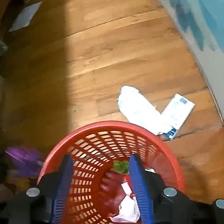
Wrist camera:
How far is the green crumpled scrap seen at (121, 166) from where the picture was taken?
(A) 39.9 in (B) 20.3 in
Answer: (B)
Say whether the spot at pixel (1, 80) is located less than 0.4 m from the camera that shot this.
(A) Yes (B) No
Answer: (B)
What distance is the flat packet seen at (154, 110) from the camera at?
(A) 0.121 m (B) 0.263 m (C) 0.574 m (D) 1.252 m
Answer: (C)
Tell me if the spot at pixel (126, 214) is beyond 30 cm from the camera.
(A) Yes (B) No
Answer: (A)
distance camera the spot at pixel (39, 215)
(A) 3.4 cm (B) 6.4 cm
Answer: (B)
